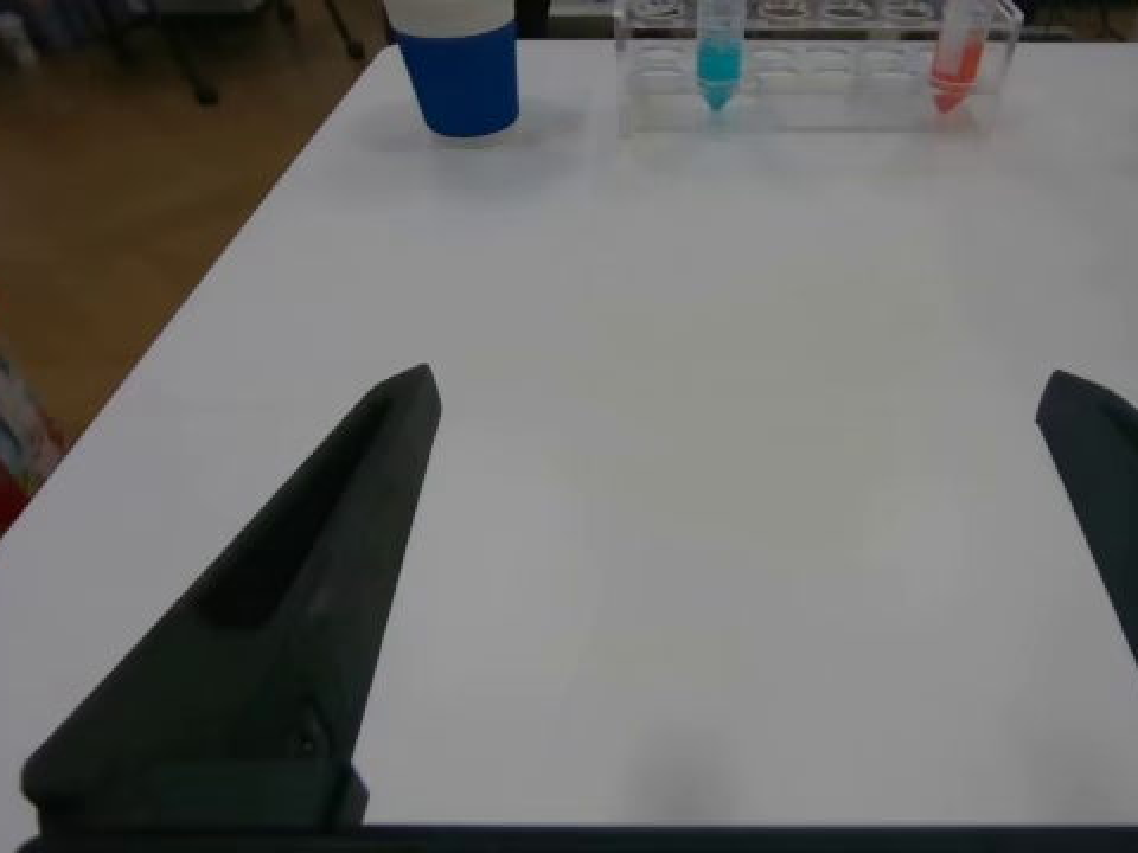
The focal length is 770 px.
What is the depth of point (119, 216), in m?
1.775
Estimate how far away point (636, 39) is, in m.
0.491
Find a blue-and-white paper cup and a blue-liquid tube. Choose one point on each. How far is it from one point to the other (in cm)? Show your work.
Blue-and-white paper cup: at (458, 36), depth ~ 42.3 cm
Blue-liquid tube: at (726, 36), depth ~ 44.8 cm
Offset across the image ~ 15.1 cm
Depth offset = 44.8 - 42.3 = 2.5 cm
Distance = sqrt(offset across the image**2 + depth offset**2) = sqrt(15.1**2 + 2.5**2) = 15.3 cm
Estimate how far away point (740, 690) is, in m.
0.234
